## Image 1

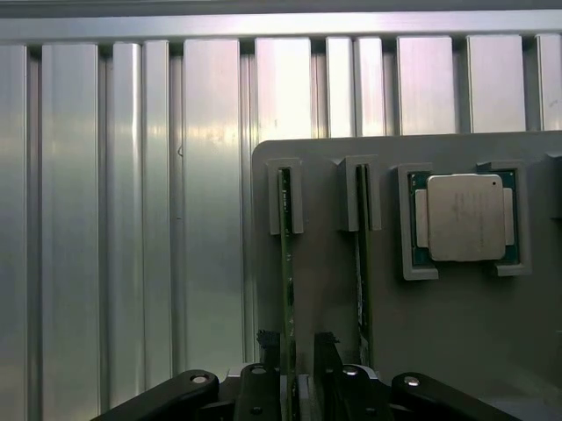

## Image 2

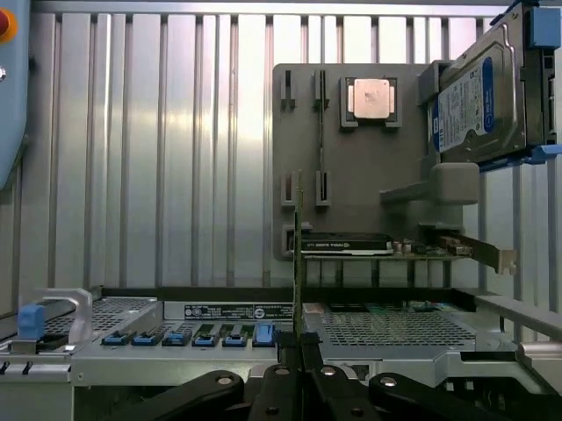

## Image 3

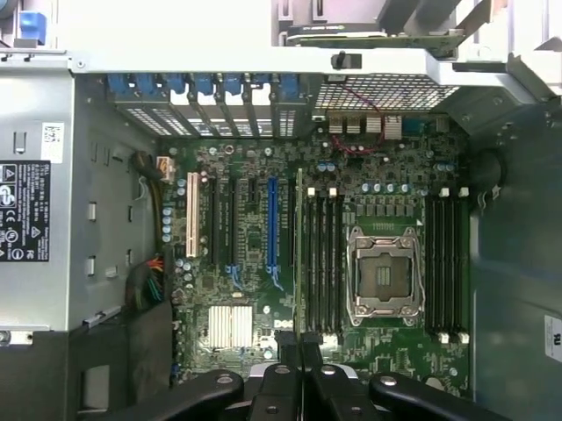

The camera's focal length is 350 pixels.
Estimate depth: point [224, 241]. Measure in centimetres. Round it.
36 cm
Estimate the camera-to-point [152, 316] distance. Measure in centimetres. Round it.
29 cm
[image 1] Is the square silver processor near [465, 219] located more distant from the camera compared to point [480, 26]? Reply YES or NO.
NO
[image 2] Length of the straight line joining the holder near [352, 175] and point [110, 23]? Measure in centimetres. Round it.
32 cm
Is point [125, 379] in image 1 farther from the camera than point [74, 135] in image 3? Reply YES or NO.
NO
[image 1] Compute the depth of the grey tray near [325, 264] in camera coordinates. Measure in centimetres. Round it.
18 cm
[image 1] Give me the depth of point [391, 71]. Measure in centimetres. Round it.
20 cm
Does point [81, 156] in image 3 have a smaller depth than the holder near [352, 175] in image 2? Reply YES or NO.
YES
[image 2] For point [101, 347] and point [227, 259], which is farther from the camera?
point [227, 259]
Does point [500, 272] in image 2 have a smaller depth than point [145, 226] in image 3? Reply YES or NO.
YES
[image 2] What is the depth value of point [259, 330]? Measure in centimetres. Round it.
25 cm
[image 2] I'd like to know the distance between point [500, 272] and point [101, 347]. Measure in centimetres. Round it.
29 cm
